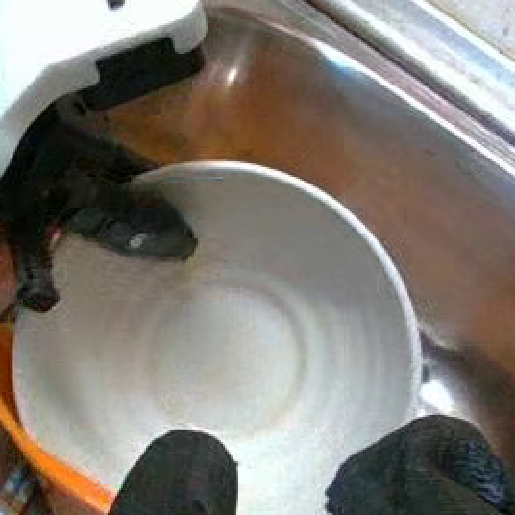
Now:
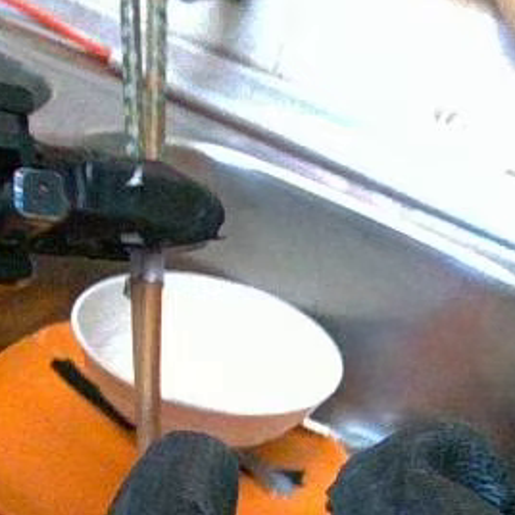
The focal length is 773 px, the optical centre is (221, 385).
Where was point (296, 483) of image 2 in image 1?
hidden
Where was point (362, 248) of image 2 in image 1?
[450, 174]
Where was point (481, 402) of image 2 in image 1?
out of view
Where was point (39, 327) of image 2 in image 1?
hidden
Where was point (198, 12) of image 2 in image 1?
out of view
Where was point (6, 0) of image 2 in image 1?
out of view
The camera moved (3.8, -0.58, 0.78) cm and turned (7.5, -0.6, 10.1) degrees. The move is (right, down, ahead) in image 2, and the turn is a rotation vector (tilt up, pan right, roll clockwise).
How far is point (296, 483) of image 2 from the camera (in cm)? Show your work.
Same point in image 1: hidden, so can't triangulate
Estimated depth ≈ 45.5 cm
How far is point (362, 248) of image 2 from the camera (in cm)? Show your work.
Same point in image 1: (450, 174)
Lens distortion: small
With the camera's turn undone = (450, 174) rotated by (-7.5, 0.6, -10.1) degrees = (421, 242)
Parallax in x = 421 − 362 = 59 px
Pixels from centre = 421 − 221 = 200 px
Depth = (focal length × move right − pixels from centre × move ahead) ÷ parallax = (773 × 3.8 − 200 × 0.78) ÷ 59 = (2937.4 − 156) ÷ 59 = 2781.4 ÷ 59 = 47.1 cm
